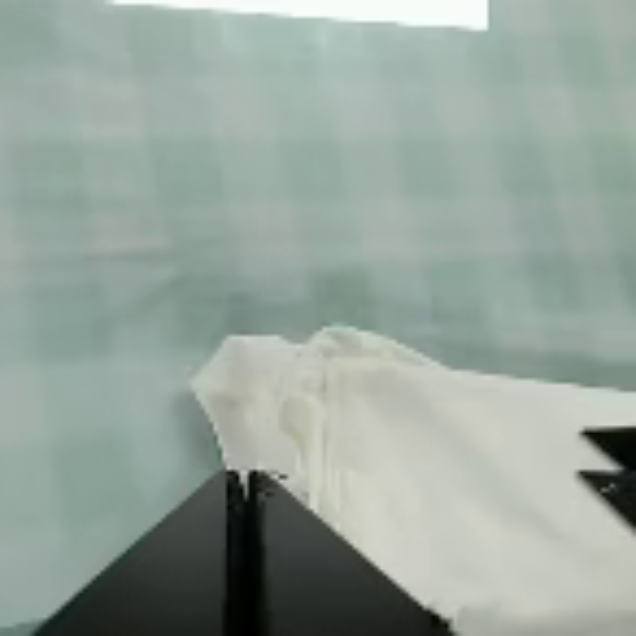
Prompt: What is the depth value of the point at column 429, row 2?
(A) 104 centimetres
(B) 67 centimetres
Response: (B)

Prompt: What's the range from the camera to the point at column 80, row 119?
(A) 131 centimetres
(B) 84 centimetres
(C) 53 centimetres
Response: (C)

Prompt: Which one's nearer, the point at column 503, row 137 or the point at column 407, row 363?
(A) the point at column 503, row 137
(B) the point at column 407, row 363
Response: (B)

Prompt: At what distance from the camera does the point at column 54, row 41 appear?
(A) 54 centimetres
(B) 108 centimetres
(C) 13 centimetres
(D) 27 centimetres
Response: (A)

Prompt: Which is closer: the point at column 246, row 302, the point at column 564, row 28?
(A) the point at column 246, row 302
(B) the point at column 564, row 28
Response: (A)

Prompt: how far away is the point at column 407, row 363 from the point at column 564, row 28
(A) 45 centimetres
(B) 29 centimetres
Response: (B)

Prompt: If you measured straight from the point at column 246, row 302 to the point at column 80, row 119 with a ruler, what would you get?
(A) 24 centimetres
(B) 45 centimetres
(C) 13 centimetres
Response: (C)

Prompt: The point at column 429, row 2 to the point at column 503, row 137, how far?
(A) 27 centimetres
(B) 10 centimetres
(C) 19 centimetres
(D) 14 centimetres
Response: (B)

